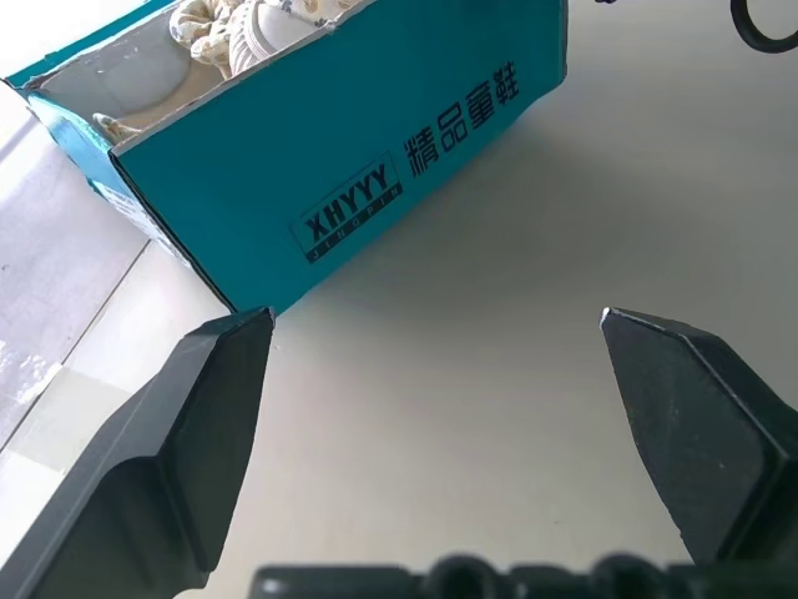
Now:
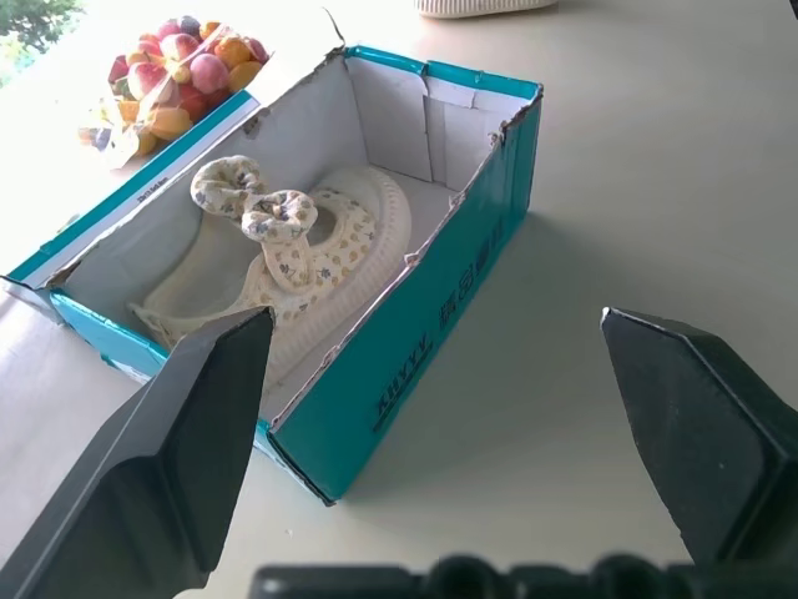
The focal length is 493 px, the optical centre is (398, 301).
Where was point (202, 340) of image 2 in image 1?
on the gripper
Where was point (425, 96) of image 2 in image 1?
out of view
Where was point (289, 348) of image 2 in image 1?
hidden
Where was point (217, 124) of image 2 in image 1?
out of view
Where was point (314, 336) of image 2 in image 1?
hidden
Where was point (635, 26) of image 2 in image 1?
out of view
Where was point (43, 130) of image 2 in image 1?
out of view
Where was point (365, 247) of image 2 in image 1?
hidden
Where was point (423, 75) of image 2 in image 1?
out of view
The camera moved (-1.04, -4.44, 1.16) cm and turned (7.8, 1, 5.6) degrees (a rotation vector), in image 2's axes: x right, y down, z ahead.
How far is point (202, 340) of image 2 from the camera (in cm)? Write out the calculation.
Match in image 1: it moves with the camera, so can't triangulate
Depth ≈ 7.8 cm
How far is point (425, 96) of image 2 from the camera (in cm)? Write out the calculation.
Match in image 1: out of view, so can't triangulate
Depth ≈ 28.7 cm
